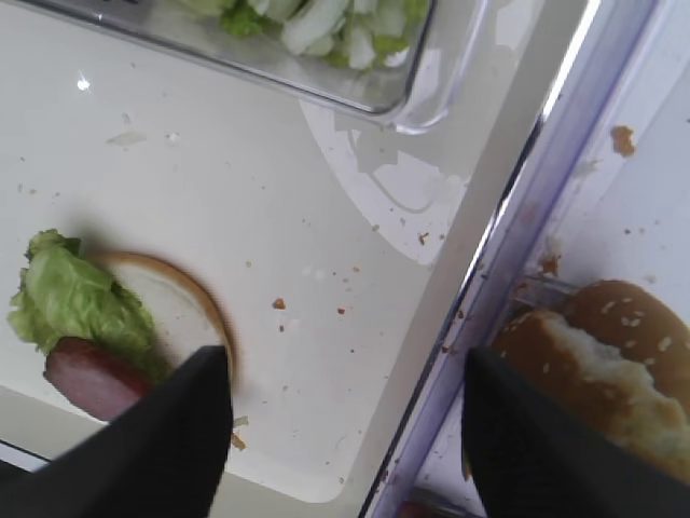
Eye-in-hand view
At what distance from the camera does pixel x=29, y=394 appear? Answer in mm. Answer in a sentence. The depth of pixel x=29, y=394 is 292 mm.
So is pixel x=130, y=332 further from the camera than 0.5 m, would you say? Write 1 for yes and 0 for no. 0
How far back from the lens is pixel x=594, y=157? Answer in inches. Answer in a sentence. The estimated depth of pixel x=594, y=157 from the camera is 7.2 in.
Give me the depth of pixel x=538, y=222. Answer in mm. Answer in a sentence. The range from the camera to pixel x=538, y=222 is 196 mm.
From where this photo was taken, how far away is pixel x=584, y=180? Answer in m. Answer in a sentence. Pixel x=584, y=180 sits 0.187 m from the camera.
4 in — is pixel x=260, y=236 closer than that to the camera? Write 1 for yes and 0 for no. 0
